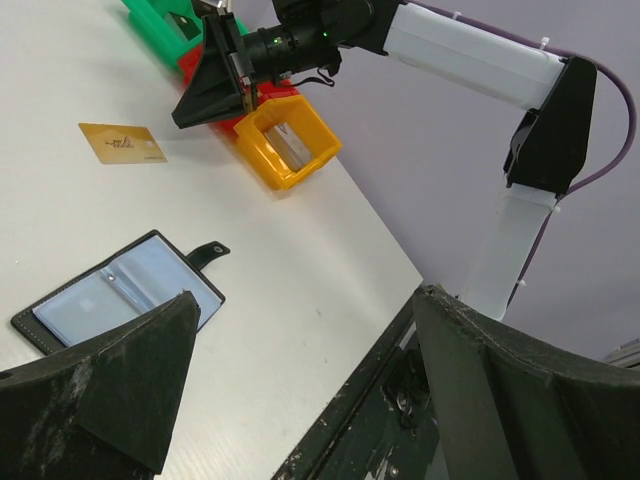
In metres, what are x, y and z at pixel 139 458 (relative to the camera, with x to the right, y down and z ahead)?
(-0.047, 0.055, 0.099)

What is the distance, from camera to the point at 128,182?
40.9 cm

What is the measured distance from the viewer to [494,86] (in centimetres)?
40.5

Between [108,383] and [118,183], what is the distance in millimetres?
366

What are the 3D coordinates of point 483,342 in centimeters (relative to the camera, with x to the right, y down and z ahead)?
(3.6, 2.2, 8.6)

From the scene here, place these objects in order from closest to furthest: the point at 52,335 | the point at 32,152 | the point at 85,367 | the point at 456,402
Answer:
the point at 85,367 → the point at 456,402 → the point at 52,335 → the point at 32,152

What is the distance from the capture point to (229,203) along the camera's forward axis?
0.51 metres

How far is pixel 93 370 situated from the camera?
80 millimetres

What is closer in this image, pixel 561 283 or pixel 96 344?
pixel 96 344

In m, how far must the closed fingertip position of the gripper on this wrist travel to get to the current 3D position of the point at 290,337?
0.32

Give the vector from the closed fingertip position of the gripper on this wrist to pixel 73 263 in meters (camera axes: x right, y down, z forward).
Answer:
(-0.199, -0.003, 0.171)

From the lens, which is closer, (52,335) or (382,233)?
(52,335)

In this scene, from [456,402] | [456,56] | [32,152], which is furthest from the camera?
[456,56]

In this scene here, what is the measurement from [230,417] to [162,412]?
257 mm

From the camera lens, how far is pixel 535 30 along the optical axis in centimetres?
69.1

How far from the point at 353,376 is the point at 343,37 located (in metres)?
0.40

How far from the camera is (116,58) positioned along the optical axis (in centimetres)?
50.6

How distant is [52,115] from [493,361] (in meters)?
0.46

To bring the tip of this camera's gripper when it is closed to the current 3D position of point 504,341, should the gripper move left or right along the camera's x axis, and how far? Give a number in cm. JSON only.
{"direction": "right", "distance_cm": 4.7}

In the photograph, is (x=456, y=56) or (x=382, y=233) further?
(x=382, y=233)

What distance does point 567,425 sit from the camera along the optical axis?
5.6 cm

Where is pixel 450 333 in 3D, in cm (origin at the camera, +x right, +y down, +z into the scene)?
(3.4, 2.4, 10.4)

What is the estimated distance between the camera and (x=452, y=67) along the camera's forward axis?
41.1 cm

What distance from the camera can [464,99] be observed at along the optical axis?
0.77 meters

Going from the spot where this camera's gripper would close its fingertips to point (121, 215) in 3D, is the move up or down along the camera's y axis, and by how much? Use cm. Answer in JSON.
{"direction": "up", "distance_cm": 4.7}

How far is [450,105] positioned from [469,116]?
0.144ft
